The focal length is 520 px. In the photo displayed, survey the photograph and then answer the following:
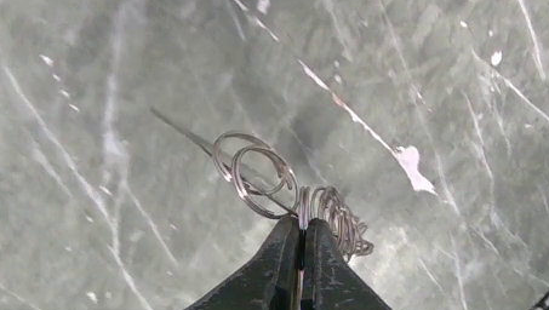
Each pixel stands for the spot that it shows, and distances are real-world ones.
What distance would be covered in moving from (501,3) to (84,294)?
1.011 ft

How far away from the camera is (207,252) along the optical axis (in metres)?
0.325

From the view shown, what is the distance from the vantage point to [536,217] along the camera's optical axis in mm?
314

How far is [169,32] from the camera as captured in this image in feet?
1.018

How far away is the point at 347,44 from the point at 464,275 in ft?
0.533

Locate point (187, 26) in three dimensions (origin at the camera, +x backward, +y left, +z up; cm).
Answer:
(-30.9, 4.9, 7.4)

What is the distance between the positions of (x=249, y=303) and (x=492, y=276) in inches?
11.00

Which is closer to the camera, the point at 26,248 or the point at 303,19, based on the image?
the point at 303,19

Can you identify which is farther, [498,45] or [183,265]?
[183,265]

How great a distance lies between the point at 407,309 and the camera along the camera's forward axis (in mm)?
325

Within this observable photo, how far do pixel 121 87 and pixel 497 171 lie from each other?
0.231m

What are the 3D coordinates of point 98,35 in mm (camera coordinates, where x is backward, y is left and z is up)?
(-312, 100, 68)

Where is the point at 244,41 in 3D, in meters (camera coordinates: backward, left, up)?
(-0.309, 0.017, 0.066)

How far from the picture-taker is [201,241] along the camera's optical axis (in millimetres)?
325

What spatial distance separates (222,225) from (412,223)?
11.7cm

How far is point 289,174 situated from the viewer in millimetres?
317

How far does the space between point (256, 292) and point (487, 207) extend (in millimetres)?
262

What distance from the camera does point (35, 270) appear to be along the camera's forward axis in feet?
1.087

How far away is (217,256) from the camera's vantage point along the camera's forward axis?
32.6 centimetres

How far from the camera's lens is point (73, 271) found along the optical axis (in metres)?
0.331
